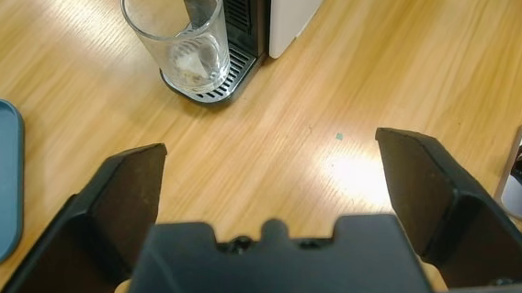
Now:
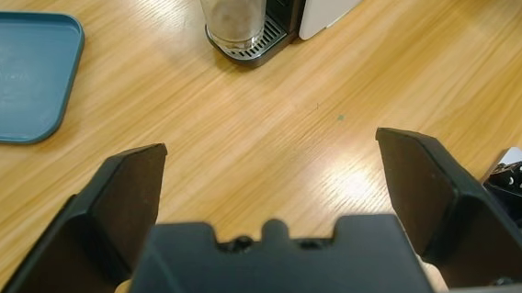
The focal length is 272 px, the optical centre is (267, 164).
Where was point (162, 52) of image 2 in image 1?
[118, 113]
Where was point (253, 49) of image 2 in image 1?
[222, 86]
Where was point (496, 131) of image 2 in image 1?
[507, 107]
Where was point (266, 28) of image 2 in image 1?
[231, 58]
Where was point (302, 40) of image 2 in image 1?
[274, 59]
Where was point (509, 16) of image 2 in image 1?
out of view
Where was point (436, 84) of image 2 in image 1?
[430, 70]
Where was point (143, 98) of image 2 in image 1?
hidden
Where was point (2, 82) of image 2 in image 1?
out of view
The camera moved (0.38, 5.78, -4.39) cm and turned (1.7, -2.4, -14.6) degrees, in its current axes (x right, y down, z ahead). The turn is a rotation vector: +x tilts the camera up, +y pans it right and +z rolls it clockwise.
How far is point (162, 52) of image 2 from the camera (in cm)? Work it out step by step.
Same point in image 1: (118, 113)
Lens distortion: small
Without the rotation = (118, 113) rotated by (-1.7, 2.4, 14.6) degrees = (149, 89)
Disparity in y = 89 - 52 = 37 px
Pixels from centre = 89 - 164 = -75 px
Depth = (focal length * move down - pixels from centre * move ahead) / disparity = (272 * 5.78 - (-75) * (-4.39)) / 37 = (1572.16 - 329.25) / 37 = 1242.91 / 37 = 33.6 cm
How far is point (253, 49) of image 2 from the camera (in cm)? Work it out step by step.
Same point in image 1: (222, 86)
Lens distortion: small
Without the rotation = (222, 86) rotated by (-1.7, 2.4, 14.6) degrees = (254, 88)
Disparity in y = 88 - 49 = 39 px
Pixels from centre = 88 - 164 = -76 px
Depth = (focal length * move down - pixels from centre * move ahead) / disparity = (272 * 5.78 - (-76) * (-4.39)) / 39 = (1572.16 - 333.64) / 39 = 1238.52 / 39 = 31.8 cm
